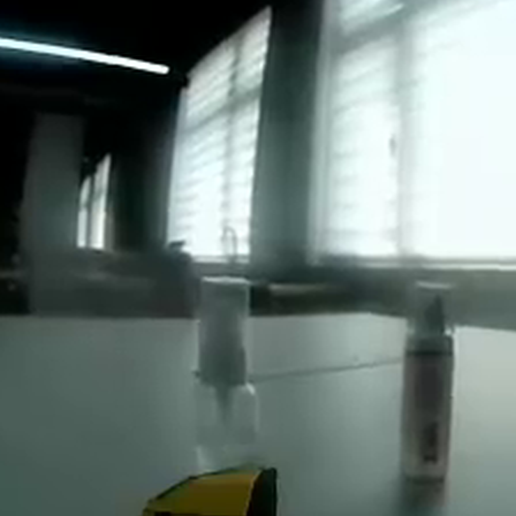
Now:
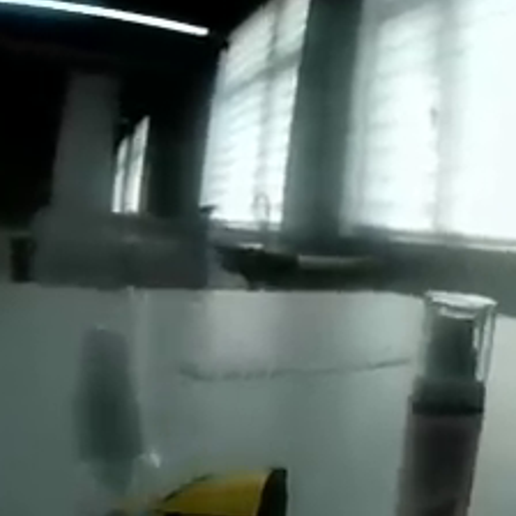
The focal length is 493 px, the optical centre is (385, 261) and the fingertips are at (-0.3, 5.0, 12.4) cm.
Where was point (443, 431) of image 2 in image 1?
[429, 373]
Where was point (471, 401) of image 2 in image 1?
[446, 349]
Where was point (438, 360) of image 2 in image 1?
[424, 317]
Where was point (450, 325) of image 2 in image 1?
[428, 296]
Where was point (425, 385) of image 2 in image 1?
[415, 343]
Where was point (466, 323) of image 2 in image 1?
[441, 293]
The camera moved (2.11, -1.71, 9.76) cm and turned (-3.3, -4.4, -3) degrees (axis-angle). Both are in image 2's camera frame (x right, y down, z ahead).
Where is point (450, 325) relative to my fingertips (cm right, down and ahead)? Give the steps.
In image 1: (428, 296)
Lens distortion: small
Corrected for the turn = (428, 296) rotated by (3.3, 4.4, 3) degrees = (465, 271)
Shift in y = 271 - 325 = -54 px
Pixels from centre = 271 - 261 = 10 px
Depth = (focal length × move down - pixels from centre × move ahead) / shift = (493 × (-1.71) - 10 × 9.76) / (-54) = (-843.03 - 97.6) / (-54) = -940.63 / (-54) = 17.4 cm
Right of the camera = (x - centre x) × depth / focal length = (450 - 385) × 17.4 / 493 = 2.3 cm
Down from the camera = (y - centre y) × depth / focal length = (325 - 261) × 17.4 / 493 = 2.3 cm
From the fingertips = (right, down, depth) - fingertips = (2.3, 2.3, 17.4) - (-0.3, 5.0, 12.4) = (2.6, -2.7, 5.0) cm
Between the fingers? no
